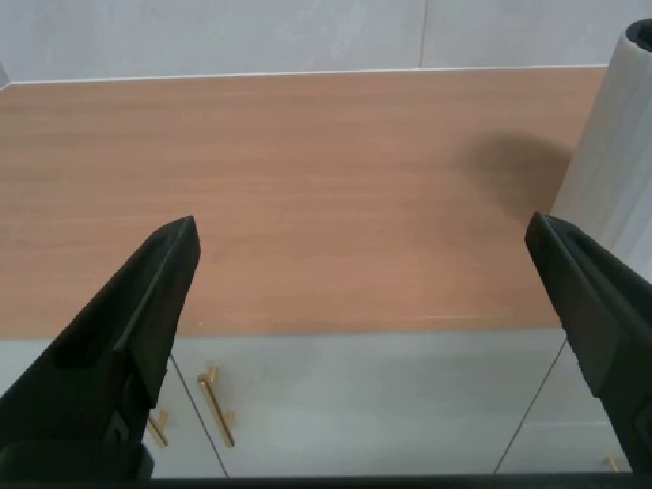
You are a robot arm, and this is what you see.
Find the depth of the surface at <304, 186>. 54.7 centimetres.
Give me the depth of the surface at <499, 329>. 39.3 centimetres.
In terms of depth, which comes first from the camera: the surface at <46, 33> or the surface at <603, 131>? The surface at <603, 131>.
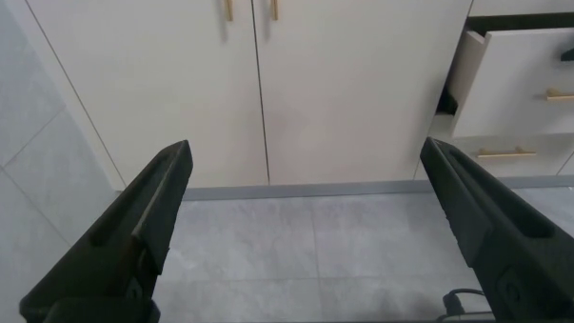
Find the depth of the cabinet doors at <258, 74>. 66.4 centimetres.
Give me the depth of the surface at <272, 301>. 78.6 centimetres.
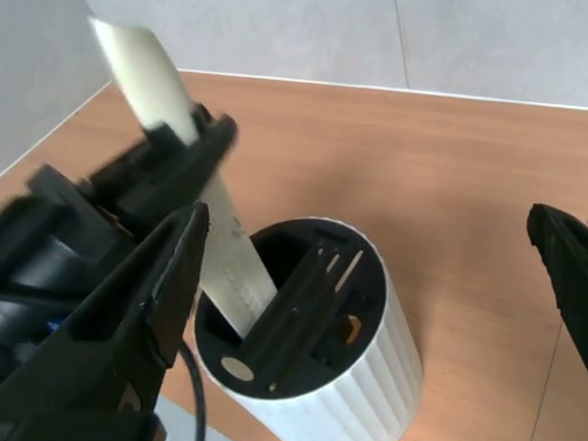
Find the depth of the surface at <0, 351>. 22.6 centimetres.
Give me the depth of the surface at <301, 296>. 31.5 centimetres.
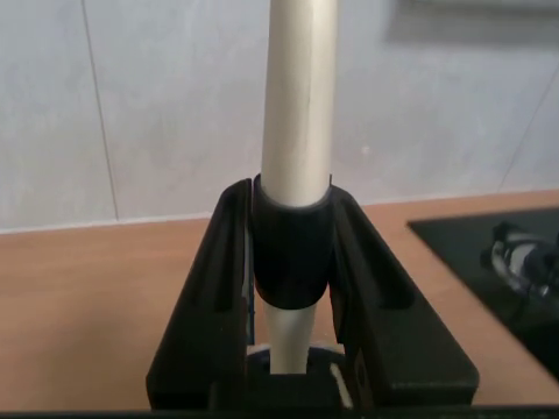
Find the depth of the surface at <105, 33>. 48.1 centimetres.
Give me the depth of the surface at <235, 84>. 57.6 centimetres.
